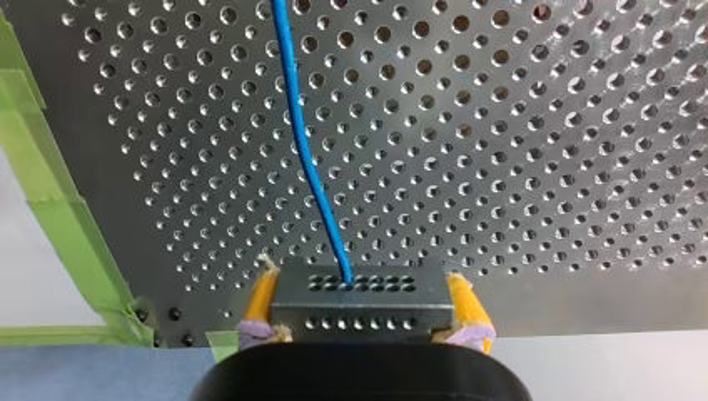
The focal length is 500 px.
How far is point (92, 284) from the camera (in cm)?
39.6
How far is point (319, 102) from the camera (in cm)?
29.1
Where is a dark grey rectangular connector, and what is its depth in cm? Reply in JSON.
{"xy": [391, 306], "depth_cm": 11.7}
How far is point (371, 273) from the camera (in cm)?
12.8
